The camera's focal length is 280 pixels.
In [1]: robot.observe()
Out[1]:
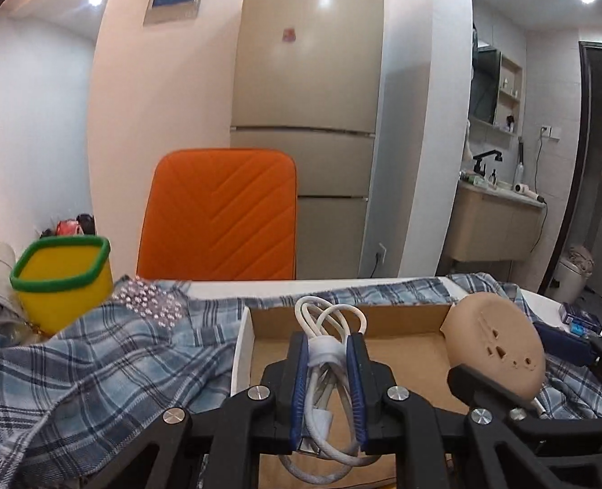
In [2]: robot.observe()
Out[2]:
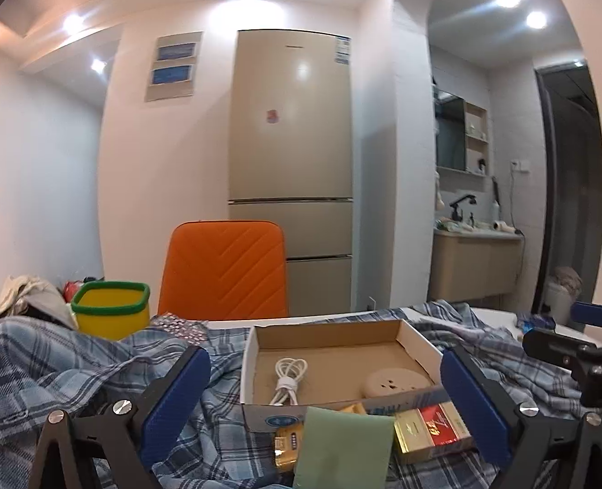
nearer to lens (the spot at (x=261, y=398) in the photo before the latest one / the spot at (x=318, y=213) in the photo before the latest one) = spot at (x=261, y=398) in the photo before the latest one
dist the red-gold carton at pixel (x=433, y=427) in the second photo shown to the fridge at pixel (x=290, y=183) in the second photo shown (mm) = 1032
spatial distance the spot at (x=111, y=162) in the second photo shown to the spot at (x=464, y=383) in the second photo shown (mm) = 1933
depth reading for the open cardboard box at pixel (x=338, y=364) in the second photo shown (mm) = 362
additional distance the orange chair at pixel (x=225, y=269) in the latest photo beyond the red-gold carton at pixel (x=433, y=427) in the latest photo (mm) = 515
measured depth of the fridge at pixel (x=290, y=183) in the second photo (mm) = 1124
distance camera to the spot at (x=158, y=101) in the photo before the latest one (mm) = 1205
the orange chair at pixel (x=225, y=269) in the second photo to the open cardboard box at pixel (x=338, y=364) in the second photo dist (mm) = 442
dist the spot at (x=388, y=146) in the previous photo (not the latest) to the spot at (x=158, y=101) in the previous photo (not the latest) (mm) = 1262
